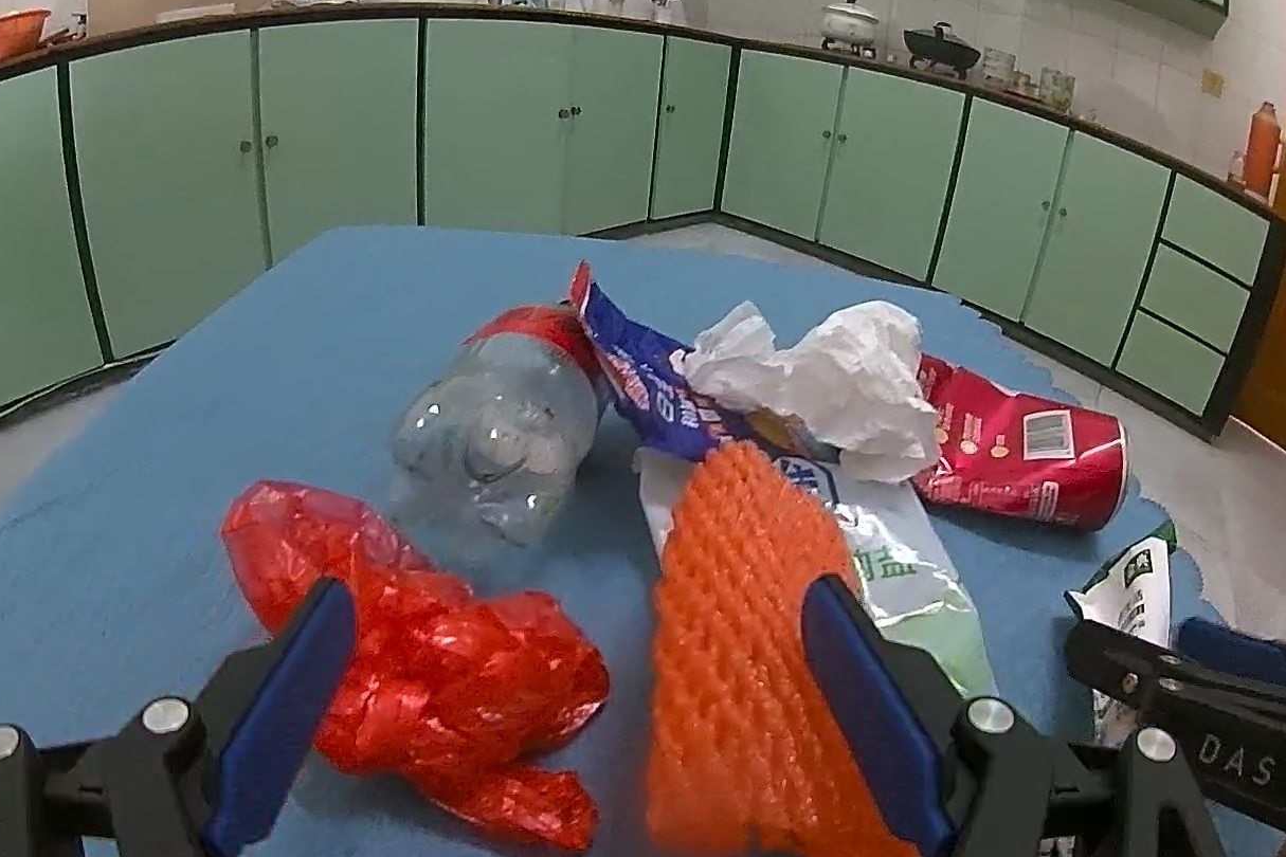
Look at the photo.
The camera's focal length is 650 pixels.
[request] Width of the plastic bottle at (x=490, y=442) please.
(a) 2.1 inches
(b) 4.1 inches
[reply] (a) 2.1 inches
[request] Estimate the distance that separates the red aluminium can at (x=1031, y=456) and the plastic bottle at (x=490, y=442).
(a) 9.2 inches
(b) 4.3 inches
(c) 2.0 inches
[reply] (a) 9.2 inches
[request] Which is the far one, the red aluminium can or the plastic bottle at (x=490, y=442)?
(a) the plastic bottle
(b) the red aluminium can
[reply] (b) the red aluminium can
